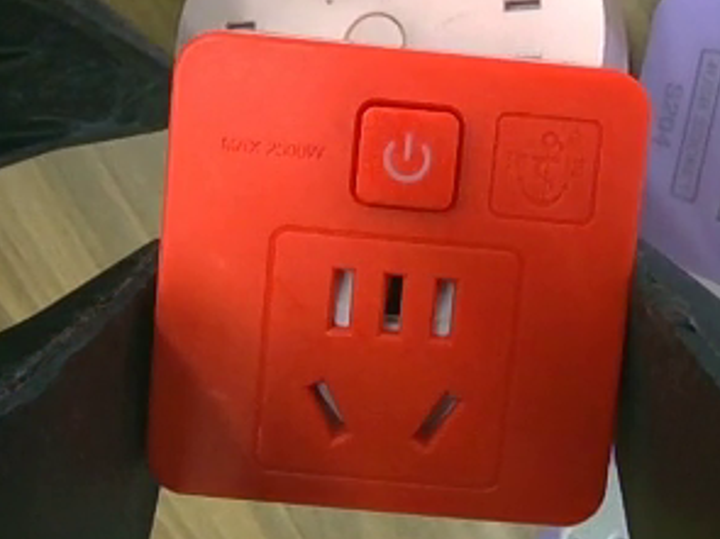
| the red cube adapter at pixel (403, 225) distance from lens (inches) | 4.6 |
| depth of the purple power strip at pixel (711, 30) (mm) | 206 |
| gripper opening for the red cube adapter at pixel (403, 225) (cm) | 5.7 |
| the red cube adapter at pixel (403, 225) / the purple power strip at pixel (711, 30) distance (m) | 0.114 |
